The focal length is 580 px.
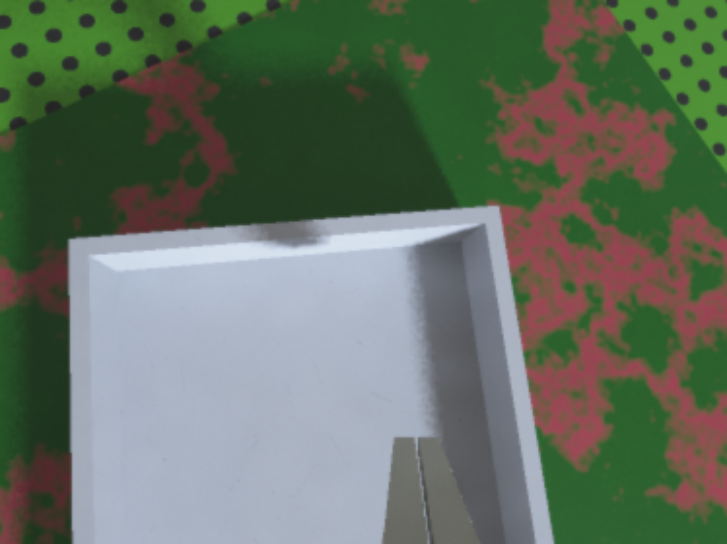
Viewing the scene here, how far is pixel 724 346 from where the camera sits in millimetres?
192

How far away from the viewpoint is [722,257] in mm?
197

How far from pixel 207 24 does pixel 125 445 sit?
0.435 feet

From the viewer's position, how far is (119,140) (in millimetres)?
178

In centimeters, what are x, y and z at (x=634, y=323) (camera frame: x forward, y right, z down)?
(18.9, 8.8, 1.7)

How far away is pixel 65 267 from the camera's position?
0.171 m

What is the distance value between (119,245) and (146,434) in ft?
0.177

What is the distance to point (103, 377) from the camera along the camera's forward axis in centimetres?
15.1

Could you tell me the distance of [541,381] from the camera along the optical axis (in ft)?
0.598

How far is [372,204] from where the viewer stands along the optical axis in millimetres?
185

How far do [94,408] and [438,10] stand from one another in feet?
0.539

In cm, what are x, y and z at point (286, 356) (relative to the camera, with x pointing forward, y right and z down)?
(17.1, -2.2, 2.4)

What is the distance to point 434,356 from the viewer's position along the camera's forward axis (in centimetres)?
17.6

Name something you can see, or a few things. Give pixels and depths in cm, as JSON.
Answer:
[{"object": "tray", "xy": [292, 410], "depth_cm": 16.9}]

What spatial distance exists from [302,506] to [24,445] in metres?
0.077
